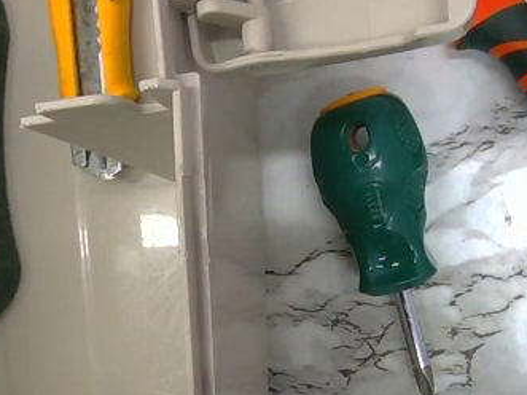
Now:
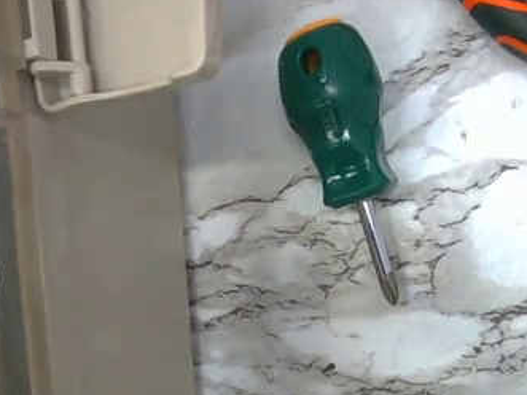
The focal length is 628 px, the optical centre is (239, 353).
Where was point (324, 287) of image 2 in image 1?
[345, 372]
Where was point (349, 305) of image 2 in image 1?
[374, 392]
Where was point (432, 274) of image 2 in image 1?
[468, 365]
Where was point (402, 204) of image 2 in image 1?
[437, 288]
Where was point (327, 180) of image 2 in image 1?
[367, 267]
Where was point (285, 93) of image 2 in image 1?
[321, 167]
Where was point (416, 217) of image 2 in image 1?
[452, 303]
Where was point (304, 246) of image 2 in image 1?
[324, 326]
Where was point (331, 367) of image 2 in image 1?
out of view
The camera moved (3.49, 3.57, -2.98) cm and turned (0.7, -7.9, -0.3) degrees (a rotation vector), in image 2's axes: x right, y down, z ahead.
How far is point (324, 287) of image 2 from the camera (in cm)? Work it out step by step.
Match in image 1: (345, 372)
Lens distortion: small
Without the rotation = (345, 372) rotated by (-0.7, 7.9, 0.3) degrees = (437, 381)
Parallax in x = 437 - 324 = 113 px
Pixels from centre = 437 - 239 = 198 px
Depth = (focal length * move right - pixels from centre * move ahead) / parallax = (628 * 3.49 - 198 * (-2.98)) / 113 = (2191.72 - (-590.04)) / 113 = 2781.76 / 113 = 24.6 cm
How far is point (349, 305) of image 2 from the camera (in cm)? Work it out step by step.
Match in image 1: (374, 392)
Lens distortion: small
Without the rotation = (374, 392) rotated by (-0.7, 7.9, 0.3) degrees = (468, 402)
Parallax in x = 468 - 349 = 119 px
Pixels from centre = 468 - 239 = 229 px
Depth = (focal length * move right - pixels from centre * move ahead) / parallax = (628 * 3.49 - 229 * (-2.98)) / 119 = (2191.72 - (-682.42)) / 119 = 2874.14 / 119 = 24.2 cm
